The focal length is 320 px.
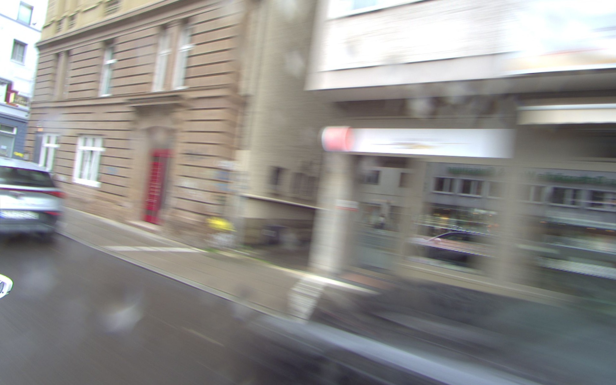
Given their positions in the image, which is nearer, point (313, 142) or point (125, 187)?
point (125, 187)

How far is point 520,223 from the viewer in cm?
491

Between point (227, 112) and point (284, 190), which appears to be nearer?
point (227, 112)

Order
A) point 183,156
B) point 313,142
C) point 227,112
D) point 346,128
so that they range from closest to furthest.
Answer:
point 346,128, point 227,112, point 183,156, point 313,142

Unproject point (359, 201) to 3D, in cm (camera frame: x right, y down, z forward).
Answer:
(110, 1, 696)

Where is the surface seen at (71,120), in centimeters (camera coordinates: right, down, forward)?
(-926, -303, 1231)

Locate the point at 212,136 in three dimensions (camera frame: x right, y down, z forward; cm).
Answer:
(-246, -157, 800)

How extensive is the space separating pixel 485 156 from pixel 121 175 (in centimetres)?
1020

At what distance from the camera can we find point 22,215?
19.2ft

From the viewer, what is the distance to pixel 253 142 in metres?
8.93

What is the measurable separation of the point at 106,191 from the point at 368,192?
868cm

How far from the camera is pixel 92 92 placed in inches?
455

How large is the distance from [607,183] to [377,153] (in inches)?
319

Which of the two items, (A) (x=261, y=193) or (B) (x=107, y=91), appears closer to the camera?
(A) (x=261, y=193)

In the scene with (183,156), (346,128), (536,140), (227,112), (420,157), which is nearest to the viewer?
(536,140)

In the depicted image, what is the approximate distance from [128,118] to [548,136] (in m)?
11.0

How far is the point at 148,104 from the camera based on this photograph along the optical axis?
9.00m

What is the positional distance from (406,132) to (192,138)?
5534mm

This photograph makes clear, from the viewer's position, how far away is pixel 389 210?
28.7 feet

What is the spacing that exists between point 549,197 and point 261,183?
9.06 metres

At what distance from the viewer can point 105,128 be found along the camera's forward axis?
10.9 meters

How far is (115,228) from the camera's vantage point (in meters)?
9.00

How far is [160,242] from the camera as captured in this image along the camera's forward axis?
8.02m
